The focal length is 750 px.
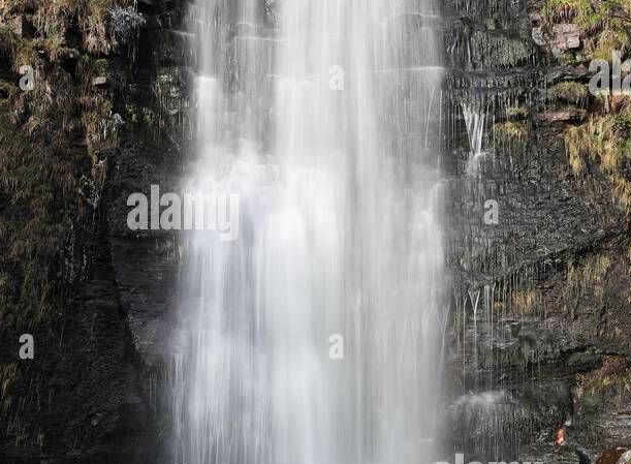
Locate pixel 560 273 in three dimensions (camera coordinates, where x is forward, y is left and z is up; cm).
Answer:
(1361, -405, -73)

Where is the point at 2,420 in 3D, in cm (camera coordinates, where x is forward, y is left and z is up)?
(1024, 458, -276)

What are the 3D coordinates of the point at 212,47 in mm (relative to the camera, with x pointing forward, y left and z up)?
(14835, 2094, 3666)

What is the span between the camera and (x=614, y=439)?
1292cm

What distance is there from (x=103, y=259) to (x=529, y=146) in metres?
7.92

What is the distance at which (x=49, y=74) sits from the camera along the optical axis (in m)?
12.5

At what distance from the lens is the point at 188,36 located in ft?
48.4

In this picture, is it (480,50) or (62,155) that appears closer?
(62,155)

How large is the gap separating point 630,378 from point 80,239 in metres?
9.35

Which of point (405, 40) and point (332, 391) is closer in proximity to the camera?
point (332, 391)

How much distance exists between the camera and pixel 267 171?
1375 centimetres

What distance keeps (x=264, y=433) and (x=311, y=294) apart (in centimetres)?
251

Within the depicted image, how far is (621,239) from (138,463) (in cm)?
899

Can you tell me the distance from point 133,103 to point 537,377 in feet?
27.6

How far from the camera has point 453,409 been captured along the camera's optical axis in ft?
42.8

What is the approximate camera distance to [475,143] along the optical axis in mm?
14446

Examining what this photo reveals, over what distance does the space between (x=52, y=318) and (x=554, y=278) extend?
27.7 ft

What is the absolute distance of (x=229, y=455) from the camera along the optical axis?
12031mm

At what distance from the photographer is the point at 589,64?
1505 cm

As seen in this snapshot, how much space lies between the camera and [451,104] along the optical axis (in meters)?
14.6
